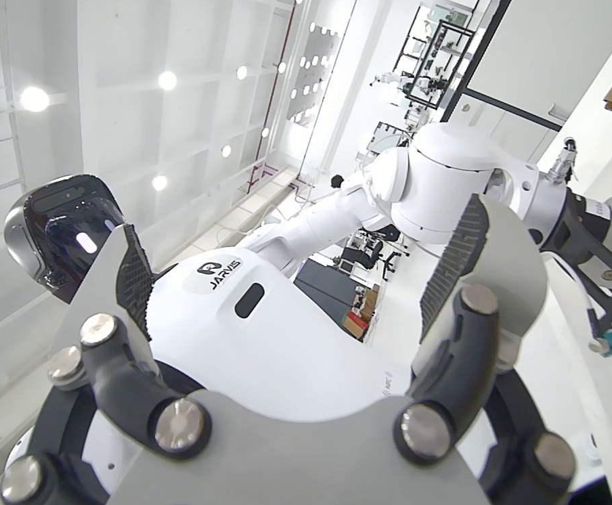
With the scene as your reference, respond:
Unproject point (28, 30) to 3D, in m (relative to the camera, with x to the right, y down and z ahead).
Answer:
(-2.850, -2.240, 2.908)

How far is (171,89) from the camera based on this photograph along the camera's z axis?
4.610 meters

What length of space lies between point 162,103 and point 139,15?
1240 millimetres

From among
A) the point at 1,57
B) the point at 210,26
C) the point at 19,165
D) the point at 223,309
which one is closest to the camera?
the point at 223,309

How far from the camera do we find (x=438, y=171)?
0.268 meters

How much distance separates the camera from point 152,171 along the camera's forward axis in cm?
515.8

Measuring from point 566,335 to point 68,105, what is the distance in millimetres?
4915

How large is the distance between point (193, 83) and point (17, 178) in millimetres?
2688

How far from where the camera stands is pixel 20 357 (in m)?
5.183

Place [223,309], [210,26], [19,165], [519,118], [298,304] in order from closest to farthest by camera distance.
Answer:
[223,309] < [298,304] < [519,118] < [19,165] < [210,26]

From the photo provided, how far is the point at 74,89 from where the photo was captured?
11.606ft

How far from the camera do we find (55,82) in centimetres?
344.7

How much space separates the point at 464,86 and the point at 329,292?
13.009 feet

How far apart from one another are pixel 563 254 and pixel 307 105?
23.484 ft

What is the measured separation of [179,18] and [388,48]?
3746mm

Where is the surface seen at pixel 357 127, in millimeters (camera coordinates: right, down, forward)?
(989, -2546, 6427)

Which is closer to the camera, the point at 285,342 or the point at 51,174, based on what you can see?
the point at 285,342

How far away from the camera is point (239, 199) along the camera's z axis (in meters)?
7.463

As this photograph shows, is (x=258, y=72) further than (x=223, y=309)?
Yes

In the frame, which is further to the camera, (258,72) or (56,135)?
(258,72)

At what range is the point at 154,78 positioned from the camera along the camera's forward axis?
4.280 meters

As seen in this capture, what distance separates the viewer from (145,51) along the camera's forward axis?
12.930 ft

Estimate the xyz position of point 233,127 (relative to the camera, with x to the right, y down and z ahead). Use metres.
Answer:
(-1.531, -2.476, 6.258)
